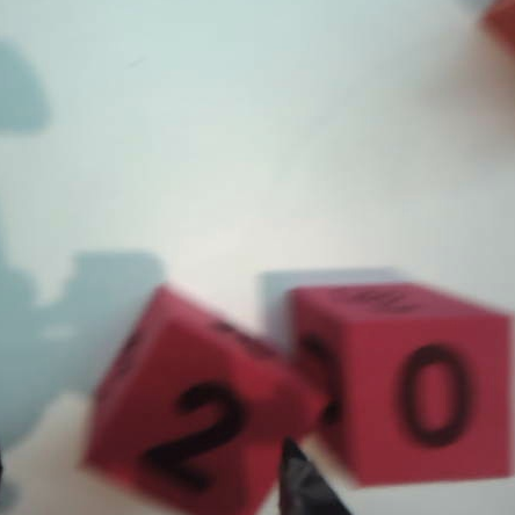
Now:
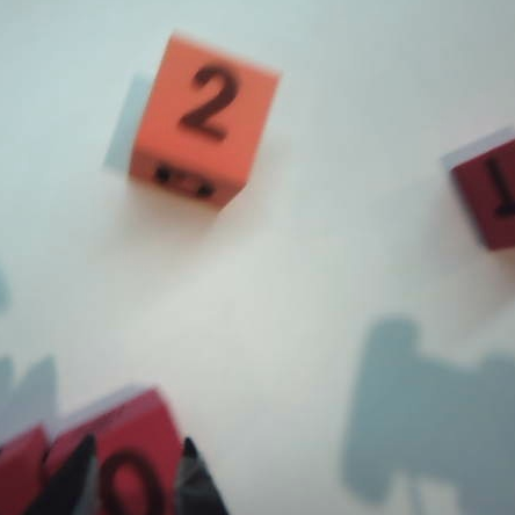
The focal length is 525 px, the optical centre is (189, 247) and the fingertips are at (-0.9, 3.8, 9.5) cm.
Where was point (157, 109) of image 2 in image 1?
out of view
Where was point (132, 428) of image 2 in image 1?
[453, 325]
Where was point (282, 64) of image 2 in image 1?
out of view
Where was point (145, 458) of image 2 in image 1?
[465, 363]
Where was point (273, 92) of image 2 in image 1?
out of view
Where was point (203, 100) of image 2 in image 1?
out of view
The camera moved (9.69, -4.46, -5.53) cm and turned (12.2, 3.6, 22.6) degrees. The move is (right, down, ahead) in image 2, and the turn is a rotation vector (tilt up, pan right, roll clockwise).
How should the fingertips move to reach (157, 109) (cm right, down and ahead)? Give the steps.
Match in image 1: out of view, so can't triangulate
Depth by eye ≈ 21.9 cm
Right of the camera = (x - centre x) × depth / focal length = (157 - 189) × 21.9 / 525 = -1.3 cm
Down from the camera = (y - centre y) × depth / focal length = (109 - 247) × 21.9 / 525 = -5.8 cm
From the fingertips = (right, down, depth) - fingertips = (-1.3, -5.8, 21.9) - (-0.9, 3.8, 9.5) = (-0.4, -9.6, 12.4) cm
Between the fingers? no
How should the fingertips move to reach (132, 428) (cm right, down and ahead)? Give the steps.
Match in image 1: (453, 325)
Lens distortion: small
Corrected for the turn = (453, 325) rotated by (-12.2, -3.6, -22.6) degrees = (453, 333)
Parallax in x = 453 - 132 = 321 px
Pixels from centre = 453 - 189 = 264 px
Depth = (focal length × move right - pixels from centre × move ahead) / parallax = (525 × 9.69 - 264 × (-5.53)) / 321 = (5087.25 - (-1459.92)) / 321 = 6547.17 / 321 = 20.4 cm
Right of the camera = (x - centre x) × depth / focal length = (132 - 189) × 20.4 / 525 = -2.2 cm
Down from the camera = (y - centre y) × depth / focal length = (428 - 247) × 20.4 / 525 = 7.0 cm
From the fingertips = (right, down, depth) - fingertips = (-2.2, 7.0, 20.4) - (-0.9, 3.8, 9.5) = (-1.3, 3.2, 10.9) cm
Between the fingers? no
